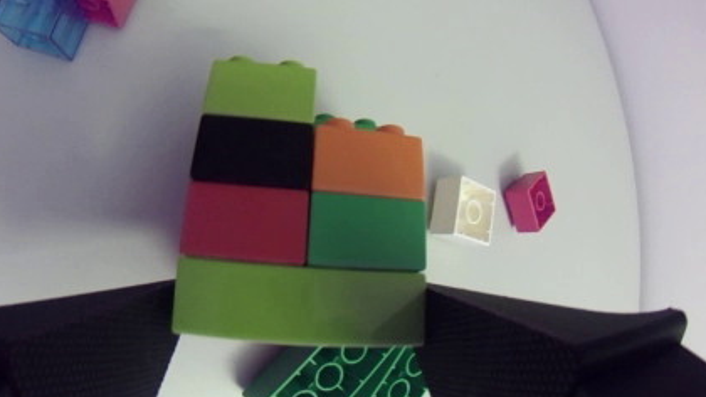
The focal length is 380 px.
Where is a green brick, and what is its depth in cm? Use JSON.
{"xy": [368, 231], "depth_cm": 10.0}
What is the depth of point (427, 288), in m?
0.097
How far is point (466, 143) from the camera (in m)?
0.222
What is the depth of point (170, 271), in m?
0.145
